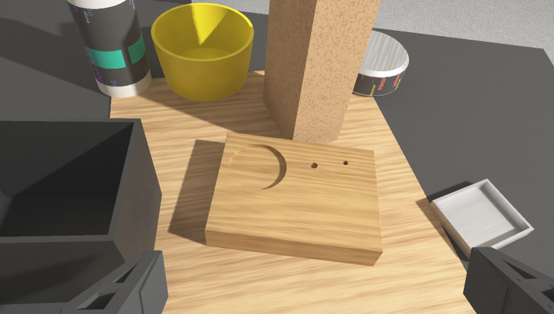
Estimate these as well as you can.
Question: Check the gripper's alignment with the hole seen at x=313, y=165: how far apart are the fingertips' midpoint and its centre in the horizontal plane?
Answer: 0.158 metres

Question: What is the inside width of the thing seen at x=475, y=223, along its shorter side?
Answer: 0.051 metres

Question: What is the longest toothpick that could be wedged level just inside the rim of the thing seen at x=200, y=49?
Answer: 0.096 metres

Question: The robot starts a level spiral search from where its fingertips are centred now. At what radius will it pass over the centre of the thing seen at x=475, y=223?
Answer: 0.219 metres

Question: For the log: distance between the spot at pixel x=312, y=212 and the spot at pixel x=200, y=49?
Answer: 0.257 metres

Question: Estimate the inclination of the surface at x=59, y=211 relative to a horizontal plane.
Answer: 0 degrees

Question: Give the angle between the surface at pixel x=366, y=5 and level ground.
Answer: 90 degrees

